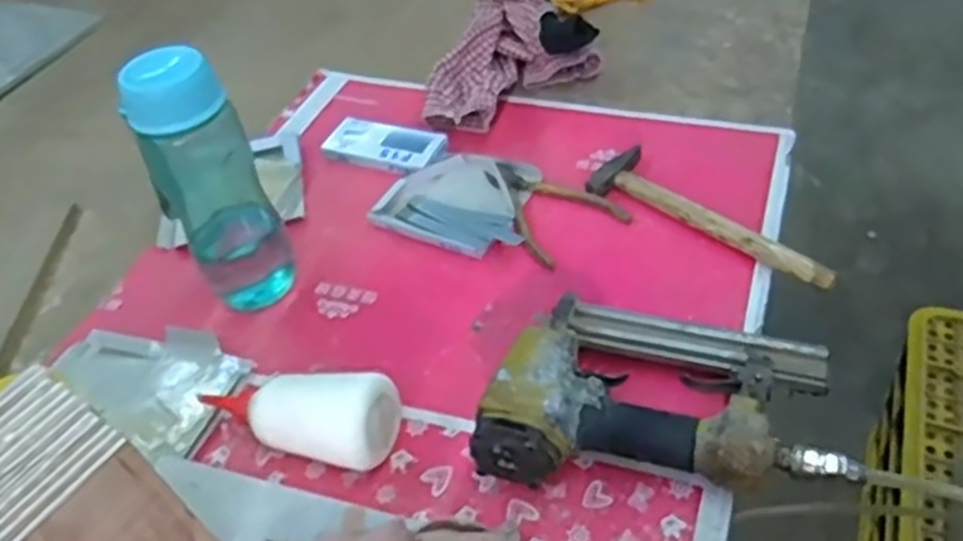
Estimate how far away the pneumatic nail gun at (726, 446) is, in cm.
60.1
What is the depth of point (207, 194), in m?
0.65
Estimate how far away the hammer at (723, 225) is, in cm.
76.0
